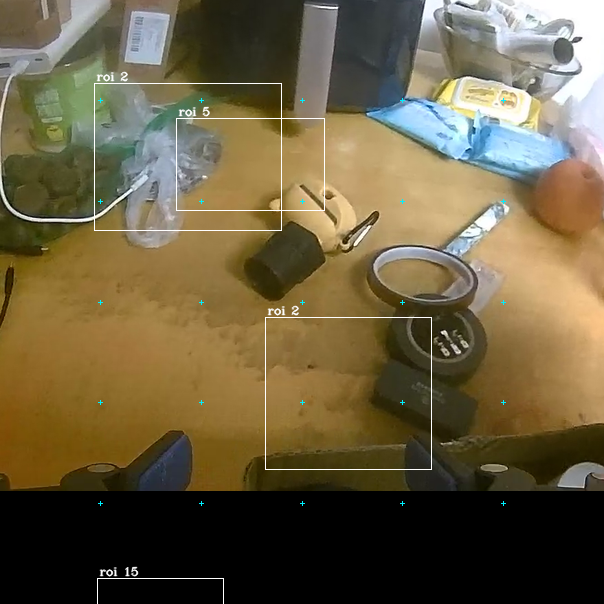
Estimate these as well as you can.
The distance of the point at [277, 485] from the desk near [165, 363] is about 133 mm.
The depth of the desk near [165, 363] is 331 mm.
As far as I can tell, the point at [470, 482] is 95 mm from the camera.
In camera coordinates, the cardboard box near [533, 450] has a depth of 248 mm.
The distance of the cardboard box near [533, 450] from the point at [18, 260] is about 404 mm.
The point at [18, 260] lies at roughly 382 mm from the camera.
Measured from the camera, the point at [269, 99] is 575 mm away.
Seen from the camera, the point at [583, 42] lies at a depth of 757 mm.
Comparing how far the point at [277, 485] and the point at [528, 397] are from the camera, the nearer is the point at [277, 485].
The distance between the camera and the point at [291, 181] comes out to 488 mm.
